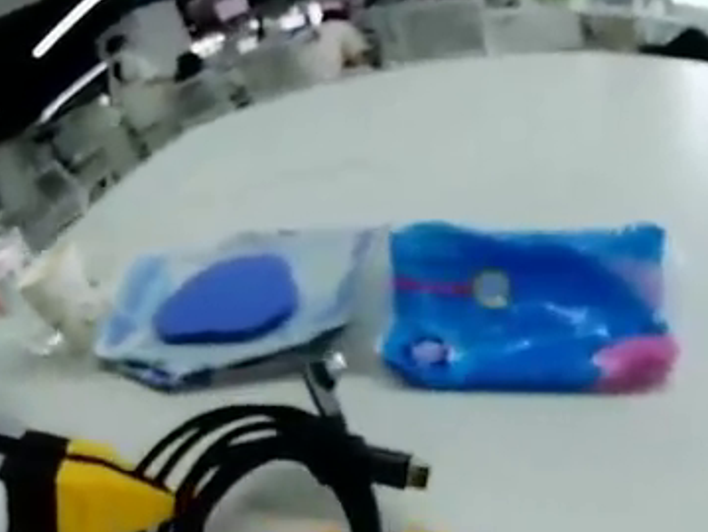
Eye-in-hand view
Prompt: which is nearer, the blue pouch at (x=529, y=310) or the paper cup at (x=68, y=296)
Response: blue pouch

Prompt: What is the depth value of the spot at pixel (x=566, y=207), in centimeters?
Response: 25.3

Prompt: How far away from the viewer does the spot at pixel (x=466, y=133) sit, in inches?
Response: 16.1

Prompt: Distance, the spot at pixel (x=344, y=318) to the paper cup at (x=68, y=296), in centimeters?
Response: 23.5

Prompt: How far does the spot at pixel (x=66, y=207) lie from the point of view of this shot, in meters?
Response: 2.858

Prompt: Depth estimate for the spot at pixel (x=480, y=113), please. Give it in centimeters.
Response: 45.7

